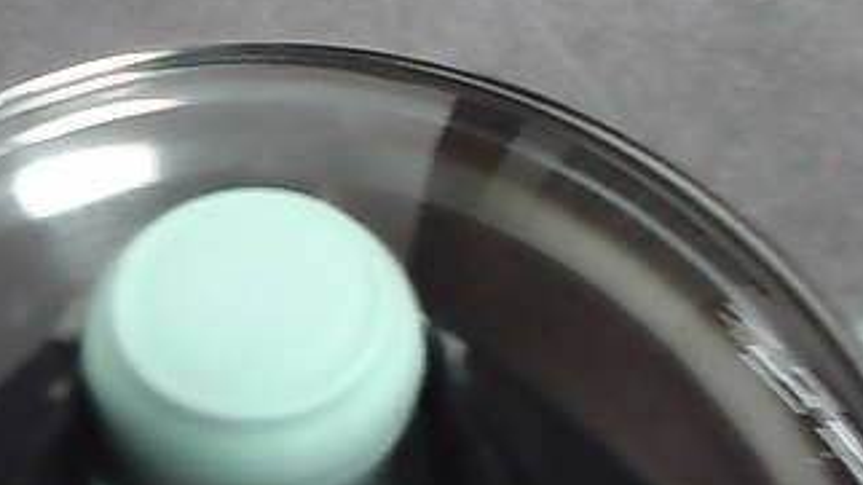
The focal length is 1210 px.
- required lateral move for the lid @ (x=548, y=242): right
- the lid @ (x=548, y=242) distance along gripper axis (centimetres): 5.5
